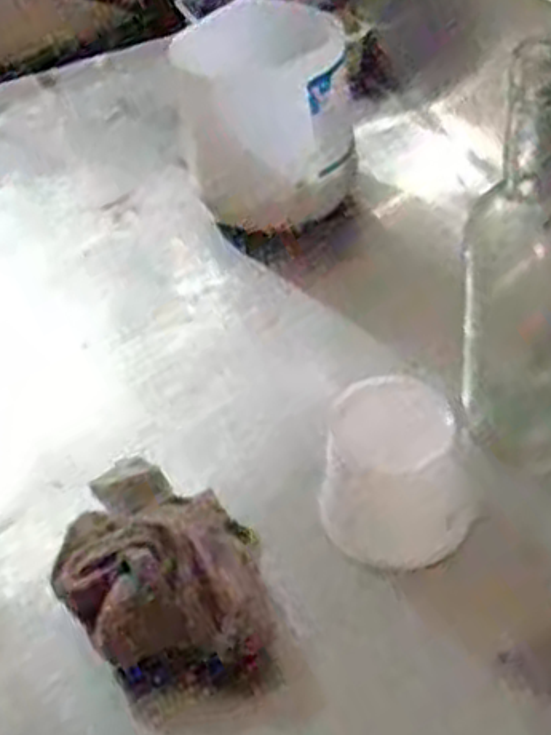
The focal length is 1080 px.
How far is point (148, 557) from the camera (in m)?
0.654
